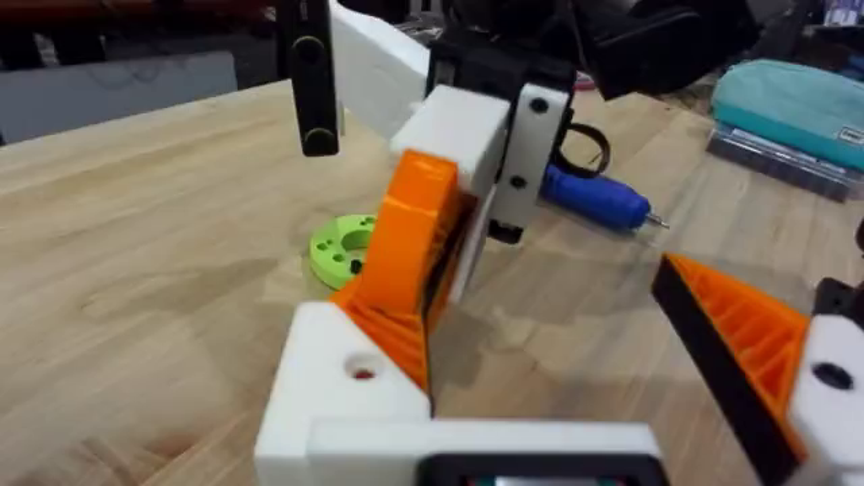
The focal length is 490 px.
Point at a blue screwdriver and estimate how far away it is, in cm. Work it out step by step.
Location: (598, 197)
Opposite edges: (596, 222), (614, 181)
Size in pixels = sqrt((614 - 596)^2 + (222 - 181)^2) = 45 px
True size: about 4.6 cm
Distance from the camera = focal length * true size / size in pixels = 490 * 4.6 / 45 = 50.1 cm
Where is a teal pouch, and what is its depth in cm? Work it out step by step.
Location: (790, 101)
Opposite edges: (784, 143), (809, 67)
Size in pixels = sqrt((809 - 784)^2 + (143 - 67)^2) = 80 px
True size: about 11.2 cm
Distance from the camera = focal length * true size / size in pixels = 490 * 11.2 / 80 = 68.6 cm
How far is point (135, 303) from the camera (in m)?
0.355
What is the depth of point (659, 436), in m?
0.333
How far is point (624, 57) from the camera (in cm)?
27.2
